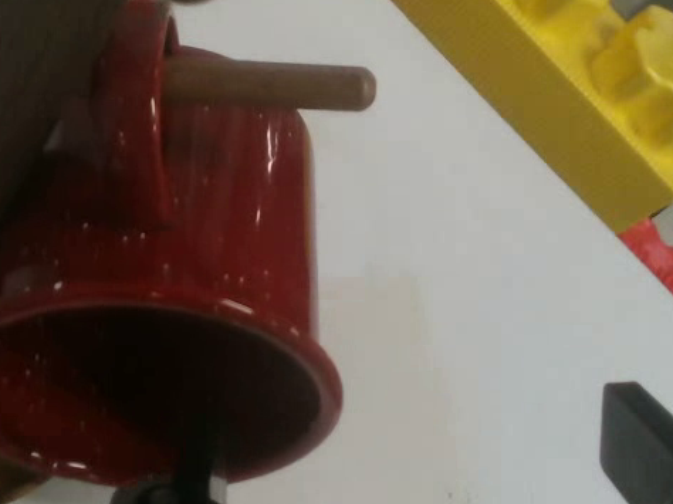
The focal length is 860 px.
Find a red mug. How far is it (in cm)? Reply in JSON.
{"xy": [217, 354], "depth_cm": 26.3}
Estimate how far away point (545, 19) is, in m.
0.718
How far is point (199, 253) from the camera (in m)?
0.191
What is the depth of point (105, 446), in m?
0.251
